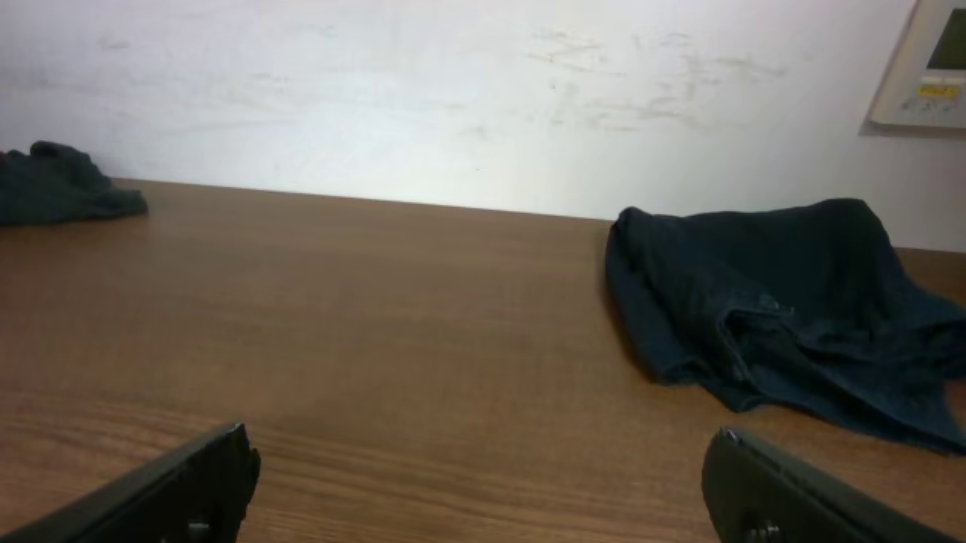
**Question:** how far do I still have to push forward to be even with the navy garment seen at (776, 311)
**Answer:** 23.7 cm

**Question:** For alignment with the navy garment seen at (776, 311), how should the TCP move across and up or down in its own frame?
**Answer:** Right 21.3 cm, then down 10.2 cm

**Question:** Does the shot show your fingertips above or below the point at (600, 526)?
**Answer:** Above

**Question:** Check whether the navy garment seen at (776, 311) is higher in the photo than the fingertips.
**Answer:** Yes

